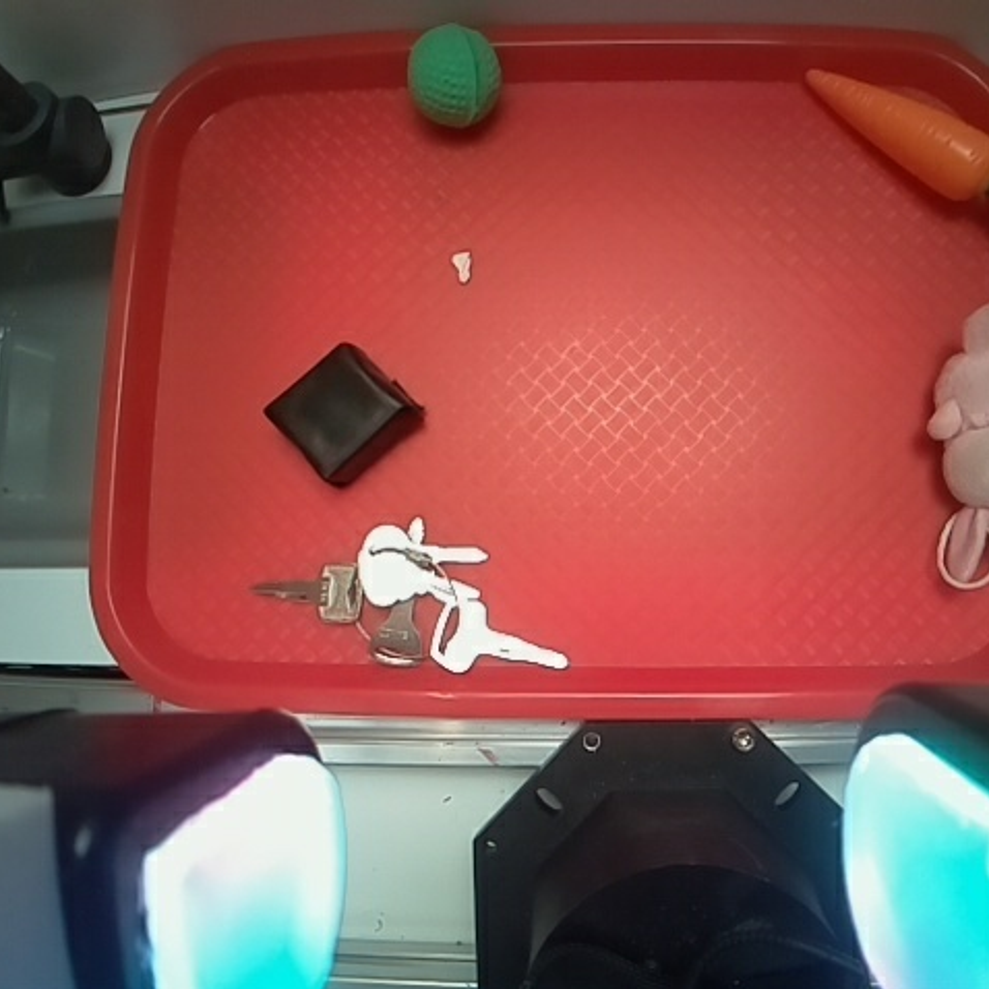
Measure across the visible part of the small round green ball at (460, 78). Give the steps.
True span ≈ 4.5 cm
Edge pixels: (407, 63), (499, 89)
Span in the image = √((499 - 407)² + (89 - 63)²) = 96 px
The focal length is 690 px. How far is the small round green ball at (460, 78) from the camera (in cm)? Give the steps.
Depth = focal length · true span / span in the image = 690 · 4.5 / 96 = 32.3 cm
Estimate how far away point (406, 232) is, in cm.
33.4
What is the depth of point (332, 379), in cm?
31.2
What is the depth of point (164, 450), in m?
0.325
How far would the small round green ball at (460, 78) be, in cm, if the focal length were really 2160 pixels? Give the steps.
Depth = focal length · true span / span in the image = 2160 · 4.5 / 96 = 101.2 cm
